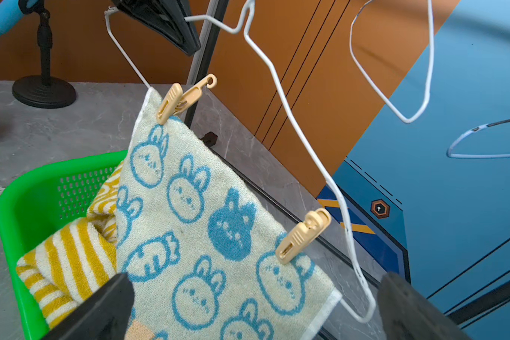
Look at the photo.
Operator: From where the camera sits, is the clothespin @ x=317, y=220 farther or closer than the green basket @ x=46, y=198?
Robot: closer
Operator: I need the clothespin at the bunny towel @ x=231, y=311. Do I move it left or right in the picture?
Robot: left
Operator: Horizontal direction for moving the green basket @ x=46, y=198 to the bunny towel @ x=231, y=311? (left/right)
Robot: right
